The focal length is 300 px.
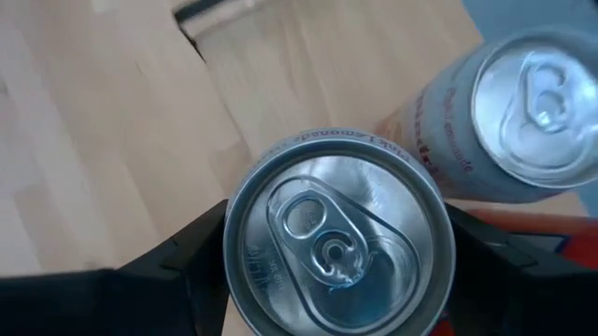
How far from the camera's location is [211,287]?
8.2 centimetres

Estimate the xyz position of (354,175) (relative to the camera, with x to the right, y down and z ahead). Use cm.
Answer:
(1.4, 0.2, 7.8)

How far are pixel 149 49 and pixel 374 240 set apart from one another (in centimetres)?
41.6

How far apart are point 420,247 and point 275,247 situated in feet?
0.119

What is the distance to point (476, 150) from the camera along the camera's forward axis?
10.7 centimetres

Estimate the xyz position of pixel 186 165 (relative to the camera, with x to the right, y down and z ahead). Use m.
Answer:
(-0.139, -0.003, 0.373)

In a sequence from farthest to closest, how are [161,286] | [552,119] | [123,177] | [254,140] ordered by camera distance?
[123,177] → [254,140] → [552,119] → [161,286]

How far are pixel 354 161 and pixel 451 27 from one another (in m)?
0.216

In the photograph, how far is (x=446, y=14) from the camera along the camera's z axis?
0.235 metres

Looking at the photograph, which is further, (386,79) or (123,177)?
(123,177)

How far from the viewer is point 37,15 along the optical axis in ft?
1.306

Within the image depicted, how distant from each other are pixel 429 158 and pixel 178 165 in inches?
12.57

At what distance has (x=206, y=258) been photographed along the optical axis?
3.08 inches

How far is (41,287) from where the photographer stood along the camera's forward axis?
36 millimetres

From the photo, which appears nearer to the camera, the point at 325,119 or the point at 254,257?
the point at 254,257

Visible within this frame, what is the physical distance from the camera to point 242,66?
234mm

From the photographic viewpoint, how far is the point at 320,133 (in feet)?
0.263

